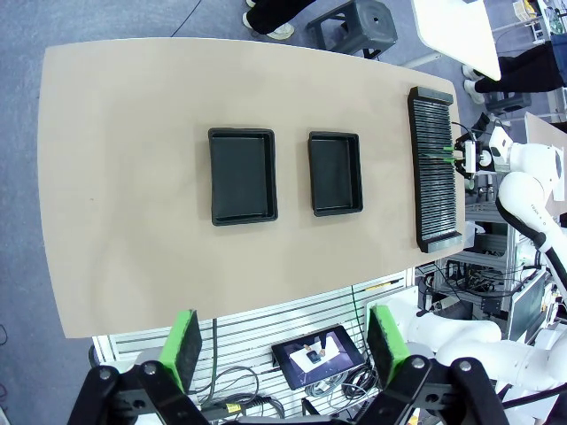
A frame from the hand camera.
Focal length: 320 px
Question: closer one? the slotted rack near (434, 167) / the surface at (243, 284)
Answer: the surface at (243, 284)

Question: closer one? the surface at (17, 320) / the surface at (157, 221)
Answer: the surface at (157, 221)

Question: closer one? the surface at (38, 362) / the surface at (407, 44)
Answer: the surface at (38, 362)

Question: Work out how far the surface at (149, 242) is from the camera's viewpoint. (in millimeters)
Answer: 582 mm

Question: What distance separates the surface at (207, 148) from the camera? (in millimeters)
Answer: 618 mm

Question: Distance of the surface at (157, 221) relative to the slotted rack near (434, 167)? (in millimeters)
Answer: 771 mm

Question: Please determine how far apart the surface at (243, 284) and the surface at (207, 148) are. (in millimeters)
Answer: 296 mm

